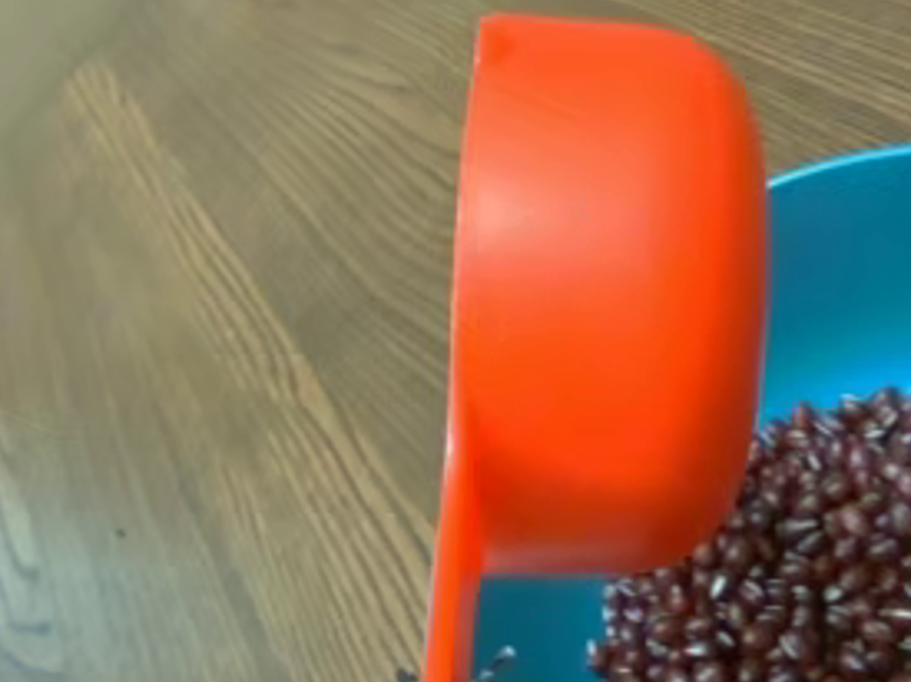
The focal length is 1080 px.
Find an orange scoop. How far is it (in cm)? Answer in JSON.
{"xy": [607, 256], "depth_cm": 9.6}
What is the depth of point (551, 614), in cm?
24.3
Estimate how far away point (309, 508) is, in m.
0.42
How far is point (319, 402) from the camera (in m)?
0.45
